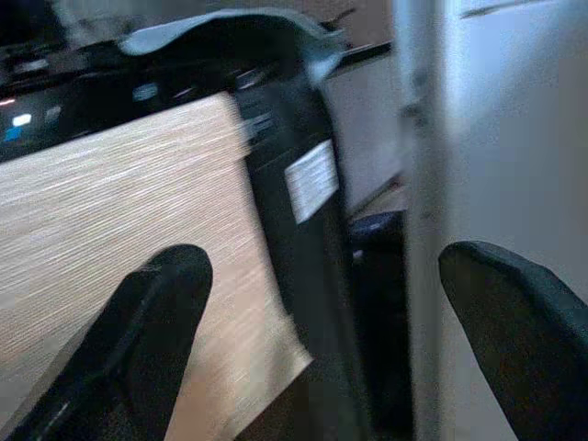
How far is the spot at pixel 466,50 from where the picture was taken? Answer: 28.3 cm
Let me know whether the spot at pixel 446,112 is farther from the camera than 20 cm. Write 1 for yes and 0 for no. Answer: 1
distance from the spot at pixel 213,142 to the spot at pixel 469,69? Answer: 22.1 cm
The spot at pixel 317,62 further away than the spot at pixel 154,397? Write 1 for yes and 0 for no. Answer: 1
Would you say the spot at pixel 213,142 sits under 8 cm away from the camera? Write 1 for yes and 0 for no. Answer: 0
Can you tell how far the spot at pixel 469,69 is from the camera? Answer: 28.8 cm
